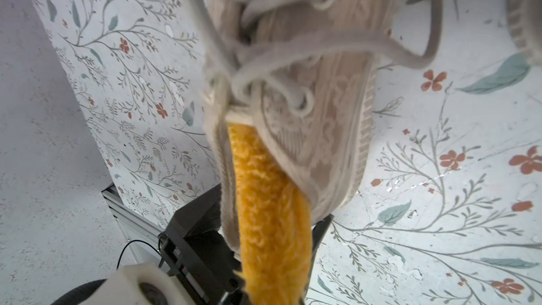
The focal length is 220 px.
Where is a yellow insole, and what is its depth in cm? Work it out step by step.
Location: (274, 208)
Opposite edges: (240, 250), (311, 244)
Size in pixels = √((311 − 240)² + (250 − 244)²) = 71 px
True size ≈ 2.6 cm
Depth = focal length × true size / size in pixels = 220 × 2.6 / 71 = 8.1 cm
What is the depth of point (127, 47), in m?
0.258
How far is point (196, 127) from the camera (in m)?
0.262
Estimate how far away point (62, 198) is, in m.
0.490
